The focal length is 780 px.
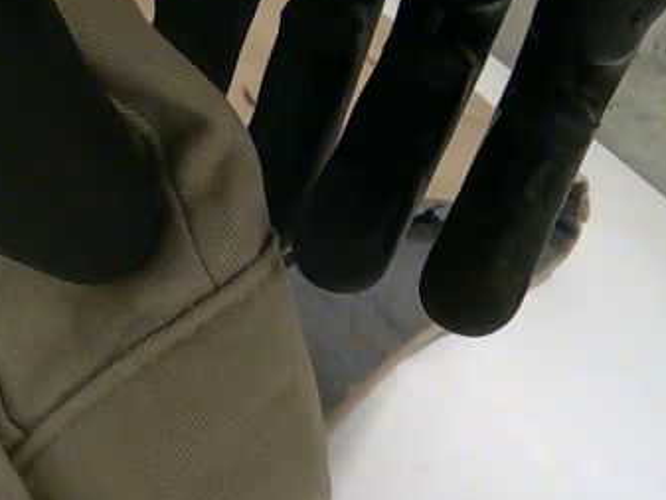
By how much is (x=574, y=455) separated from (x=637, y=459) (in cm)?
3.6

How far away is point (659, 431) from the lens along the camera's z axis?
31.1 centimetres

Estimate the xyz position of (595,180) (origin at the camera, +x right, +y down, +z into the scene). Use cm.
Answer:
(16.9, -4.4, 53.8)

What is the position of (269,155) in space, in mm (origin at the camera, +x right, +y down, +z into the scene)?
(-11, -17, 140)

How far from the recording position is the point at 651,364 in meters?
0.355

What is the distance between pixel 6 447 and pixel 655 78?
1.945ft

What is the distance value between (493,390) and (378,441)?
0.067 meters

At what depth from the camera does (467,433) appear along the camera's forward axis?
0.237 meters

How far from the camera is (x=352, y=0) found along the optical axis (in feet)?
0.447

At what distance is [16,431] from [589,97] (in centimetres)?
9.9

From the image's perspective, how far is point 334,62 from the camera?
137 millimetres

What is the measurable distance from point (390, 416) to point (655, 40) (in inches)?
18.96

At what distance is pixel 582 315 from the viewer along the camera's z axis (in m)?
0.353

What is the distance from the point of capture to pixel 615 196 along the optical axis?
54.0 cm

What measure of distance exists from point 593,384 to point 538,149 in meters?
0.213

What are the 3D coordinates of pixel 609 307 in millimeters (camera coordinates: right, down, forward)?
(127, 27, 378)

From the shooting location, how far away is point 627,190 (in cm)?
56.8

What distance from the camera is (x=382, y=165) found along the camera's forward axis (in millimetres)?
124
